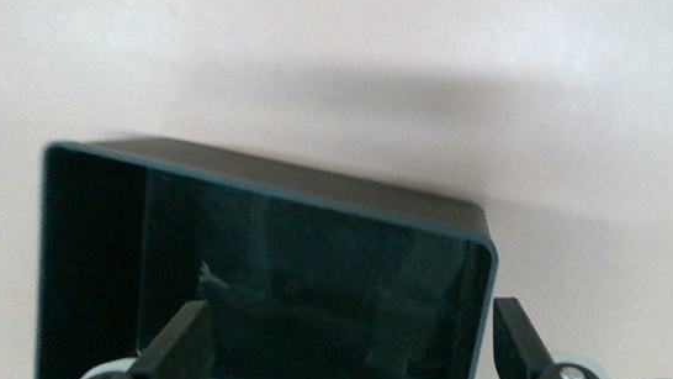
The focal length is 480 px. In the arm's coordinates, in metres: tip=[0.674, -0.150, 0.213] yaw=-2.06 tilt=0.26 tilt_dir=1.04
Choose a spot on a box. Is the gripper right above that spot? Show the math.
Box: at (348, 285)
Spot straight below the gripper: (418, 209)
Error right in the picture ≈ -0.078 m
Error up in the picture ≈ -0.096 m
Picture right, in the arm's axes = (cos(yaw), sin(yaw)) = (cos(-2.06), sin(-2.06)) = (-0.470, -0.883)
Picture up, in the arm's axes = (-sin(yaw), cos(yaw)) = (0.883, -0.470)
Move = error right × picture right + error up × picture up = -0.078 × (-0.470, -0.883) + (-0.096) × (0.883, -0.470) = (-0.048, 0.114) m
New position = tip + move = (0.674, -0.150) + (-0.048, 0.114) = (0.626, -0.036) m
Length of the move = √((-0.048)² + 0.114²) = 0.124 m
Lined up (within 0.02 m)? 0.124 ≥ 0.02, so no
